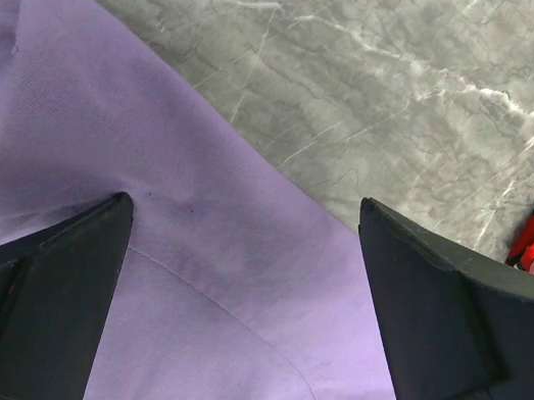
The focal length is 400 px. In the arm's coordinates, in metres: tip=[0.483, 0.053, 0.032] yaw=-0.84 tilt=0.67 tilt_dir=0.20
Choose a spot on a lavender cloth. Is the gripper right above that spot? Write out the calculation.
Lavender cloth: at (243, 298)
Where the gripper would land: (228, 187)
Gap right in the picture ≈ 0.008 m
Gap up in the picture ≈ -0.060 m
Picture right, in the arm's axes = (cos(yaw), sin(yaw)) = (cos(-0.84), sin(-0.84)) = (0.667, -0.745)
Picture up, in the arm's axes = (-sin(yaw), cos(yaw)) = (0.745, 0.667)
Move = gap right × picture right + gap up × picture up = 0.008 × (0.667, -0.745) + (-0.060) × (0.745, 0.667) = (-0.039, -0.046) m
New position = tip + move = (0.483, 0.053) + (-0.039, -0.046) = (0.444, 0.007) m
Length of the move = √((-0.039)² + (-0.046)²) = 0.060 m
Lined up (within 0.02 m)? 0.060 ≥ 0.02, so no
